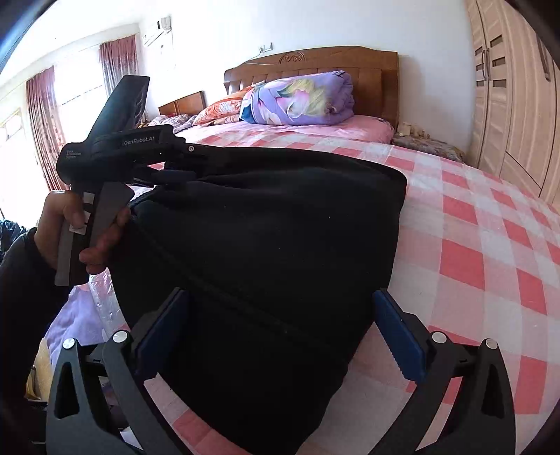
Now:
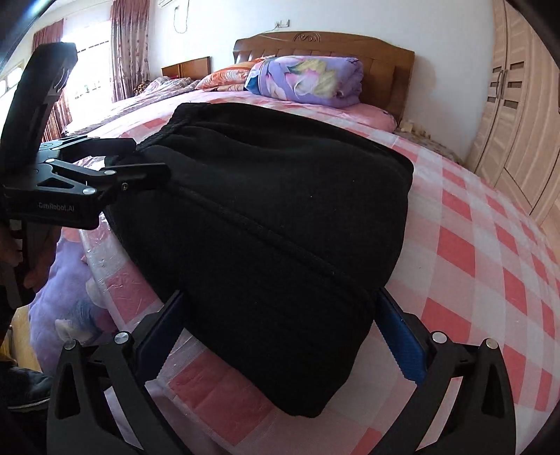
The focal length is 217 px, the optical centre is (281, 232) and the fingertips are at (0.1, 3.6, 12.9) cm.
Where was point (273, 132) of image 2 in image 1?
[258, 171]
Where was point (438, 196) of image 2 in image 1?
[439, 205]
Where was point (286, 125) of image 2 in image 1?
[271, 161]
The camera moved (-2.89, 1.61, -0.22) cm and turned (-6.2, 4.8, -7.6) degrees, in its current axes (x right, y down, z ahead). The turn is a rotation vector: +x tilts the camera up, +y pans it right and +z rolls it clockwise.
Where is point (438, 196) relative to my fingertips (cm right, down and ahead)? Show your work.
Match in image 1: (439, 205)
Lens distortion: too large to triangulate
Depth by eye: about 24.8 cm
Right of the camera: about 22.6 cm
Down from the camera: about -5.1 cm
From the fingertips = (right, down, depth) - fingertips = (22.6, -5.1, 24.8) - (0.1, 3.6, 12.9) = (22.5, -8.7, 11.9) cm
If I closed now, would that point be between the fingertips? no
